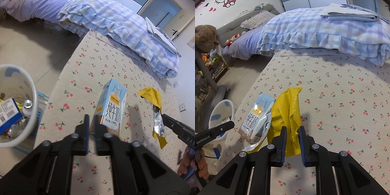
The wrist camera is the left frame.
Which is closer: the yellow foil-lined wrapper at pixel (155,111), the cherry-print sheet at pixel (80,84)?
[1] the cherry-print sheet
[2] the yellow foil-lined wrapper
2
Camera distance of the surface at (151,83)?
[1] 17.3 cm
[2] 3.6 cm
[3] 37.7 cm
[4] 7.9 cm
3
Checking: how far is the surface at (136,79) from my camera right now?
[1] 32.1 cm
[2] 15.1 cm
1
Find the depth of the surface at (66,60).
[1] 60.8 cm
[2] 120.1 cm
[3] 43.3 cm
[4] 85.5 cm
1
